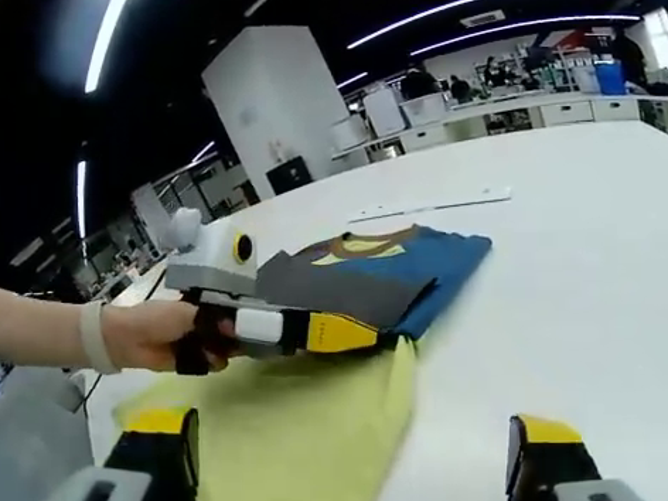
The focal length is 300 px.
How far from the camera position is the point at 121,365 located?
19.3 cm

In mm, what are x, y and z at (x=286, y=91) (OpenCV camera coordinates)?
(-499, -1648, 2748)

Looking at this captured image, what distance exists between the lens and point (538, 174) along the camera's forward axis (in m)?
0.379

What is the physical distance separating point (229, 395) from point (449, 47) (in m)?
6.589

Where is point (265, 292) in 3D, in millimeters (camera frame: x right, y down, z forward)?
(-93, 56, 393)

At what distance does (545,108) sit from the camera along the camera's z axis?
59.99 inches

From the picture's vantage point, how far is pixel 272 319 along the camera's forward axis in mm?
198

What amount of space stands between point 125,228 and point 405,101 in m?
5.345

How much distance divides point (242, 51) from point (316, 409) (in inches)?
134.53

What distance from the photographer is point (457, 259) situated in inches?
10.60

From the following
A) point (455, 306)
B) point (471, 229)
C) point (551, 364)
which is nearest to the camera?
point (551, 364)

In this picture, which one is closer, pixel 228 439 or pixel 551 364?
pixel 551 364

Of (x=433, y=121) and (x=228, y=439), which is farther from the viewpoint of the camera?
(x=433, y=121)

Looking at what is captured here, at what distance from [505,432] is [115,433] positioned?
410mm

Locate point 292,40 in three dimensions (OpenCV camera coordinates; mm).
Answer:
(-511, -2458, 2832)

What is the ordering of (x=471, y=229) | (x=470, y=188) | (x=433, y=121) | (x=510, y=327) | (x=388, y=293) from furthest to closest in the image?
(x=433, y=121)
(x=470, y=188)
(x=471, y=229)
(x=388, y=293)
(x=510, y=327)

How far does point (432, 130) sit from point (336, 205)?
1735 millimetres

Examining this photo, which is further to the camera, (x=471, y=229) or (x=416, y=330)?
(x=471, y=229)

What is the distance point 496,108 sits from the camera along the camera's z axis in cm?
194.2

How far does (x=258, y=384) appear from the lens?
0.229 meters

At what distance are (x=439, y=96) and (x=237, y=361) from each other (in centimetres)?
244.1

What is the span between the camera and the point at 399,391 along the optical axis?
16.4 cm

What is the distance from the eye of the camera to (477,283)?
238 mm
